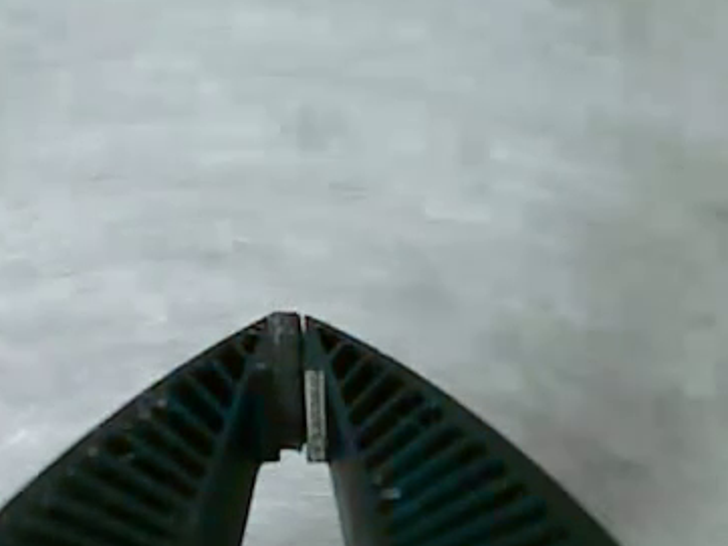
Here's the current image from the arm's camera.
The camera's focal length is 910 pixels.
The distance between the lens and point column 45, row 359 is 23.3 centimetres.
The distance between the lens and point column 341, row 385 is 11.6 centimetres.
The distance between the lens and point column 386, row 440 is 10.5 centimetres.
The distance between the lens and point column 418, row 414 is 10.8 centimetres.
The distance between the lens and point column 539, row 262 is 22.1 centimetres.
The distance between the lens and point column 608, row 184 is 21.0 centimetres.
